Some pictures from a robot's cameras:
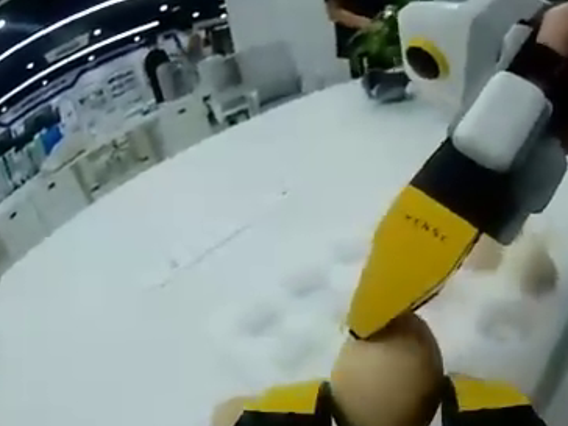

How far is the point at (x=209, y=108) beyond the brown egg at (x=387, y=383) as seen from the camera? 267.3 centimetres
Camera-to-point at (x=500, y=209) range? 8.4 centimetres
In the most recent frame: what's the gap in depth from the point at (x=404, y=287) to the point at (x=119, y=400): 17.6 centimetres
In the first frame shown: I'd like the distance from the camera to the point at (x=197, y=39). 455.3 centimetres
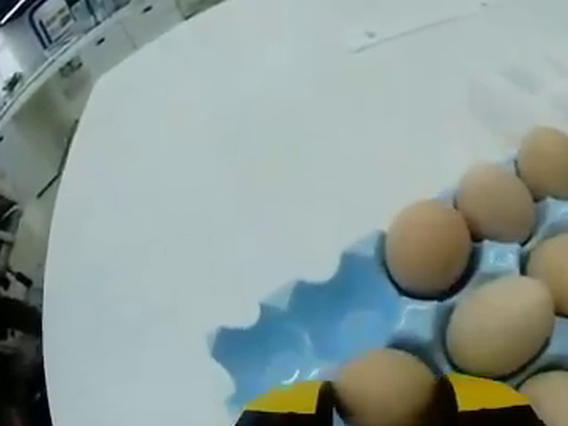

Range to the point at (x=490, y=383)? 7.9 centimetres
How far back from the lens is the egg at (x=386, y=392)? 8.7 centimetres
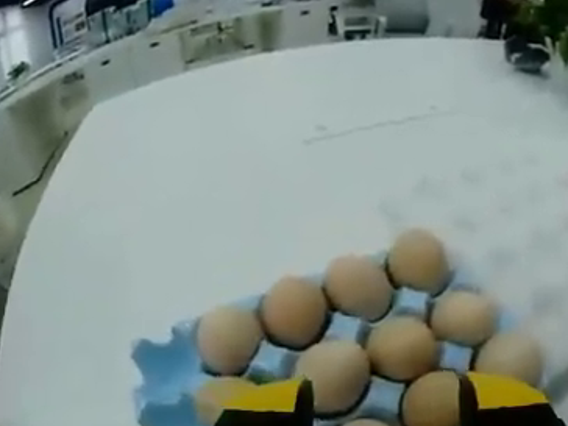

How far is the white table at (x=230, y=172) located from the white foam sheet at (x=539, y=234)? 35.1 centimetres
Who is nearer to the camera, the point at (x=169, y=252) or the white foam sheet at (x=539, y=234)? the white foam sheet at (x=539, y=234)
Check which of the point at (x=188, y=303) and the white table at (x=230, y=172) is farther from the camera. the white table at (x=230, y=172)
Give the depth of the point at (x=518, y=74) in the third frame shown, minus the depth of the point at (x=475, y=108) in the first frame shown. 58.6 centimetres
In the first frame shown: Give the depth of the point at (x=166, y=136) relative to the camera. 257.9 centimetres
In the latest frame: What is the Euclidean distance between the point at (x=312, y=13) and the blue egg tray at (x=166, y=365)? 279.4 centimetres
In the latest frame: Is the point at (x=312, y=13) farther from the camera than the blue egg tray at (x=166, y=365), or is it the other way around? the point at (x=312, y=13)
